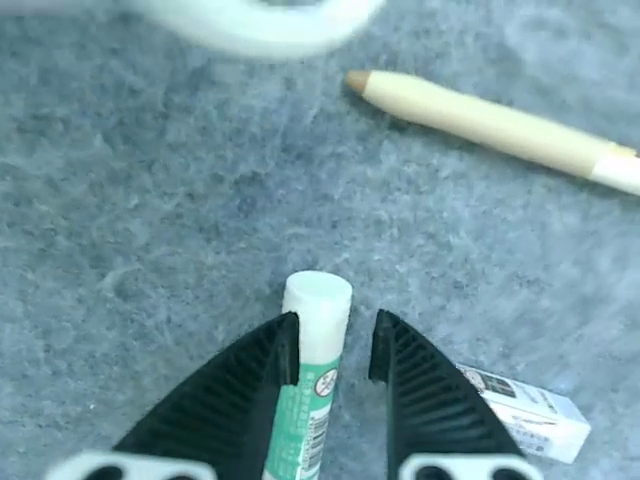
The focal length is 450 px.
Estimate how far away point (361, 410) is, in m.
0.159
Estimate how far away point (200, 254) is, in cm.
14.3
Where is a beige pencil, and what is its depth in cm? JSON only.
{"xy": [479, 126], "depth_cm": 11.9}
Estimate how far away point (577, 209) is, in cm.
13.1
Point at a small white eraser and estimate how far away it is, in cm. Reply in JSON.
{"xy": [526, 410], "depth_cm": 13.6}
